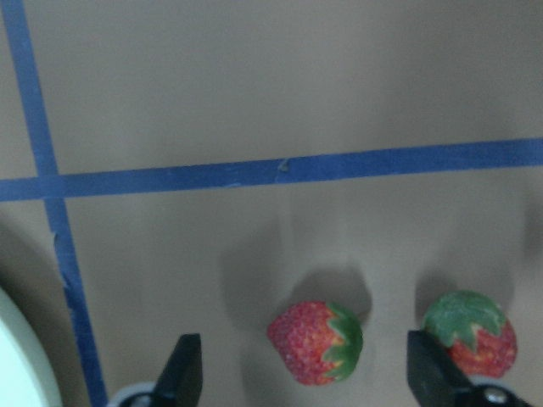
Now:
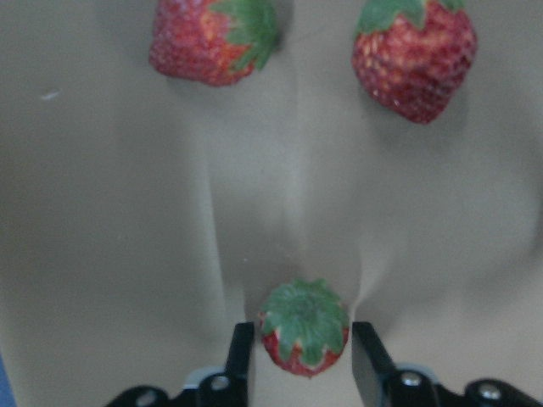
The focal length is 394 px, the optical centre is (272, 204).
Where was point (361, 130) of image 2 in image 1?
hidden
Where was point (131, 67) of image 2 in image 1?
[245, 324]
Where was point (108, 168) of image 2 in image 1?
[224, 390]
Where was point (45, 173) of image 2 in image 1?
hidden
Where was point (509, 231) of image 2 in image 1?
out of view
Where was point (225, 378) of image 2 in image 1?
on the gripper
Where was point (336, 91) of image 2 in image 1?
[404, 344]
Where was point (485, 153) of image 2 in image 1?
[530, 389]
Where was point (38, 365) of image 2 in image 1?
out of view
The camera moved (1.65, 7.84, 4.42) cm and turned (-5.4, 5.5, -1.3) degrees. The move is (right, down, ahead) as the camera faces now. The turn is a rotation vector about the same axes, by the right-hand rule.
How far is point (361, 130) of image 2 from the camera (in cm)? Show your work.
Match in image 1: hidden, so can't triangulate
Depth ≈ 12.9 cm
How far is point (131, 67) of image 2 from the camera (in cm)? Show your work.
Match in image 1: (245, 324)
Lens distortion: small
With the camera's turn undone = (245, 324) rotated by (5.4, -5.5, 1.3) degrees = (205, 284)
Disparity in y = 284 - 67 = 217 px
Pixels from centre = 284 - 204 = 80 px
Depth = (focal length · move down - pixels from centre · move ahead) / disparity = (394 · 7.84 - 80 · 4.42) / 217 = (3088.96 - 353.6) / 217 = 2735.36 / 217 = 12.6 cm
